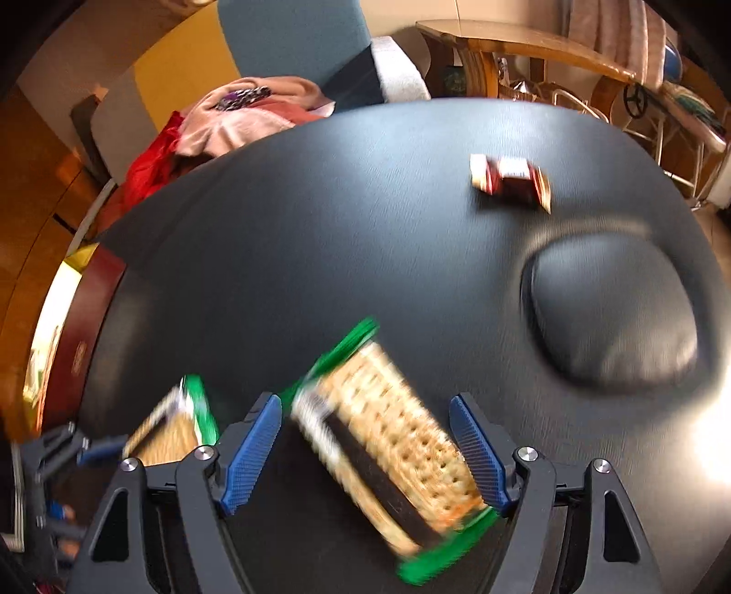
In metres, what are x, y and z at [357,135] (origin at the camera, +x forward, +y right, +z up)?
(0.228, -0.006, 0.179)

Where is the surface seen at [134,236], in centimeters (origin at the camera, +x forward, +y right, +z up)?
(28.8, -32.9, 12.1)

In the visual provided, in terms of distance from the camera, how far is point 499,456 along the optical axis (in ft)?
0.232

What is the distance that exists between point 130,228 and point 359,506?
471mm

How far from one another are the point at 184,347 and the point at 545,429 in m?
0.228

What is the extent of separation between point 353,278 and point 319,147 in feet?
0.543

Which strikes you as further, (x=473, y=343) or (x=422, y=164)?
(x=422, y=164)

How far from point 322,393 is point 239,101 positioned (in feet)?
2.129

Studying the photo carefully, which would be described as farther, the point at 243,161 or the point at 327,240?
the point at 243,161

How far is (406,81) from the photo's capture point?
0.303m

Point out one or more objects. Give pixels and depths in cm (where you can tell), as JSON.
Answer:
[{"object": "small red snack wrapper", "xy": [512, 181], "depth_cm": 14.6}, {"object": "blue armchair", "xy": [302, 46]}, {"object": "raised oval bump", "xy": [612, 311]}, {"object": "dark red container", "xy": [87, 338]}]

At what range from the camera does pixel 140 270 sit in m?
0.239

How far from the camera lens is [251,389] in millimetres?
148

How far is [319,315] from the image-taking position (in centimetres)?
15.6

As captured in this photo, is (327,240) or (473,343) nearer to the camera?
(473,343)

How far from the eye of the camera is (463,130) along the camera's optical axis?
7.94 inches

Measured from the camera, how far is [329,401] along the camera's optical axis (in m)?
0.123

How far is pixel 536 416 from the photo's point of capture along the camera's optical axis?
0.358ft
